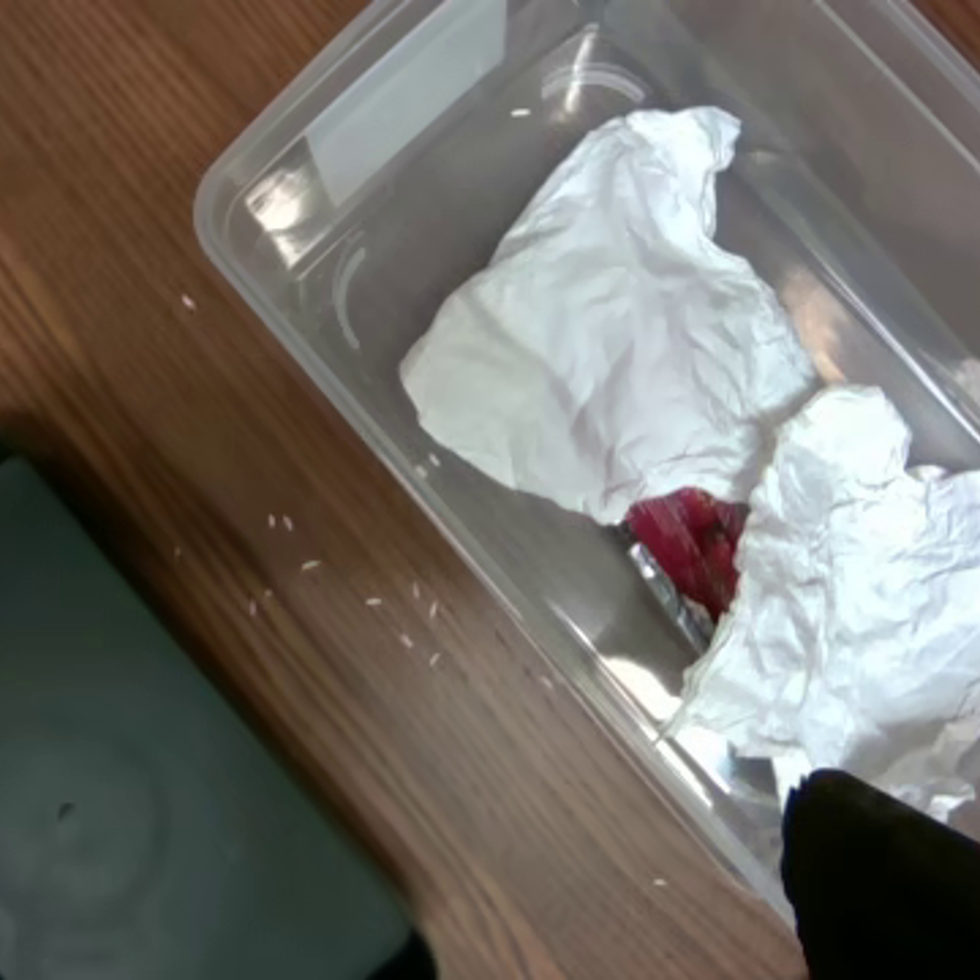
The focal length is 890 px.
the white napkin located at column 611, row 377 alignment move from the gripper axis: Right: 84 mm; down: 26 mm
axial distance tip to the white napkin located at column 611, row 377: 221 mm
